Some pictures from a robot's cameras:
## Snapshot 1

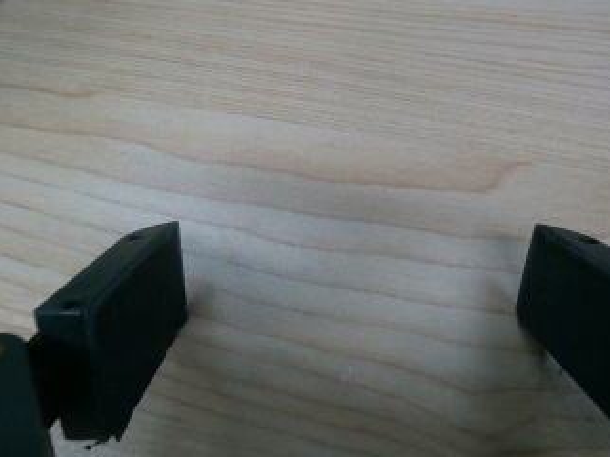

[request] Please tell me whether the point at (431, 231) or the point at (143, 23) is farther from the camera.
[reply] The point at (143, 23).
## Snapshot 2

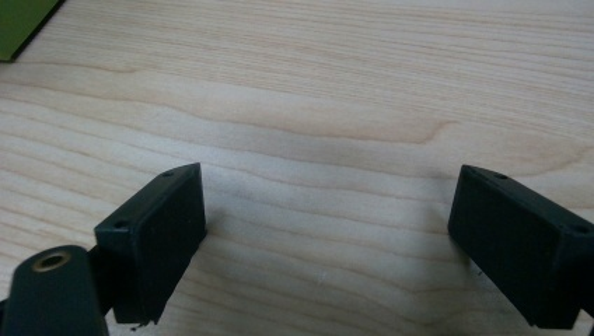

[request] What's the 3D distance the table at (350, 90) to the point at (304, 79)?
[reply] ~2.0 cm.
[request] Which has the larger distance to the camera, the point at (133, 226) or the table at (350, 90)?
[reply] The table at (350, 90).
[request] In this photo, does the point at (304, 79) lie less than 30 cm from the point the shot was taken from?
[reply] Yes.
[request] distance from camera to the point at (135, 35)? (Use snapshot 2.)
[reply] ~14.4 cm.
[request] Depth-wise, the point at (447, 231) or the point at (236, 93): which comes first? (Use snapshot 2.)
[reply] The point at (447, 231).
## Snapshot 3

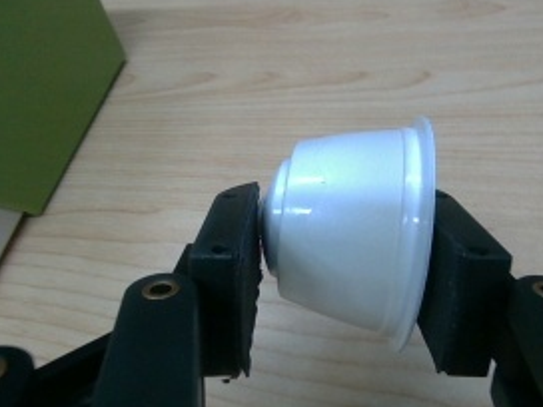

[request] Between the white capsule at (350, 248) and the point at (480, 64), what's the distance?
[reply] ~18.3 cm.
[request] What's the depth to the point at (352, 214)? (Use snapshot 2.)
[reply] ~10.3 cm.
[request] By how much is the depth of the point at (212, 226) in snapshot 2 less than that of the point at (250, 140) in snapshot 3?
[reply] 10.9 cm.
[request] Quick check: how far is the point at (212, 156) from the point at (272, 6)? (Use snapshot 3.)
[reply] ~13.4 cm.
